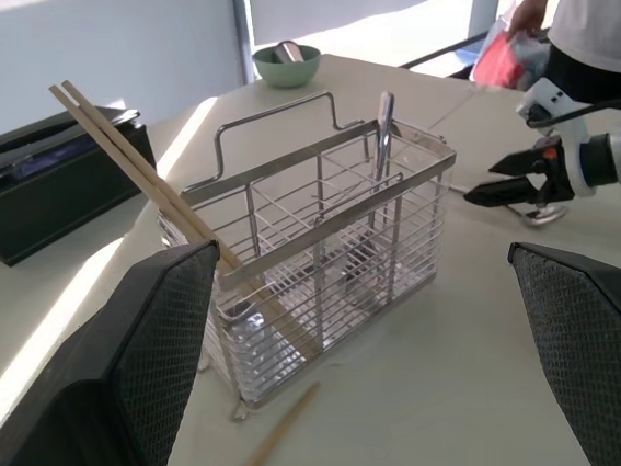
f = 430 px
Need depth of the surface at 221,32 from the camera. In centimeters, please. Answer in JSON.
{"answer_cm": 105.1}

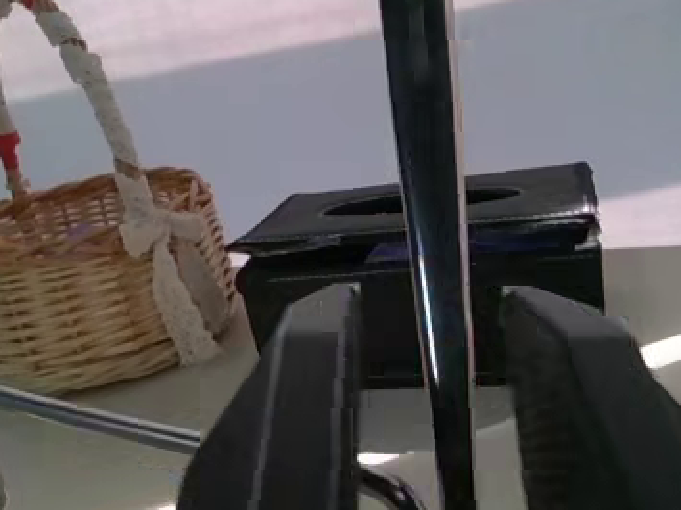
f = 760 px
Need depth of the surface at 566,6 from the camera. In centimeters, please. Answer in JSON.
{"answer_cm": 72.5}

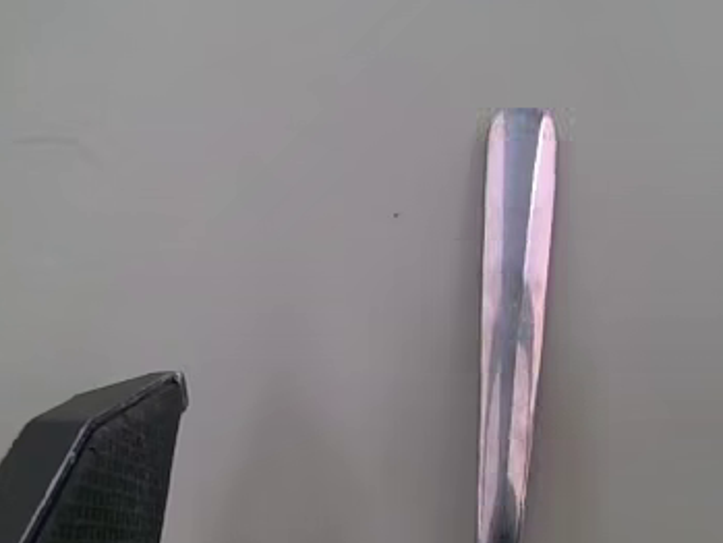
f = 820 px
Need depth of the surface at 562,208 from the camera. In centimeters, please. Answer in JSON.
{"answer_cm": 14.9}

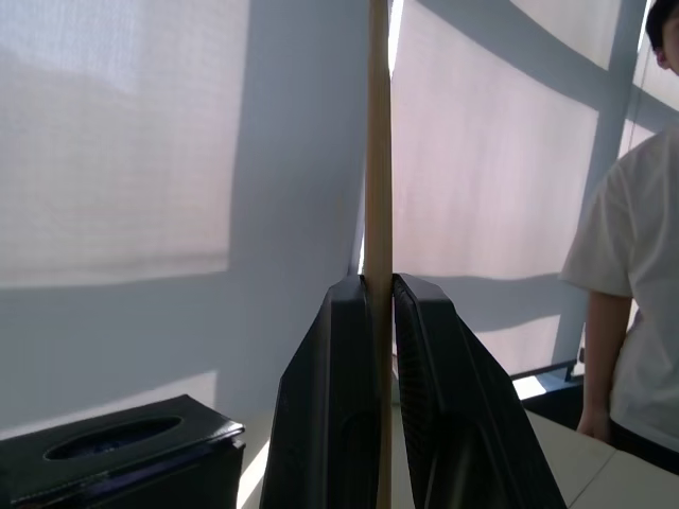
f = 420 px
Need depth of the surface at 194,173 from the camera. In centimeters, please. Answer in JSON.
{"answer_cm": 76.5}

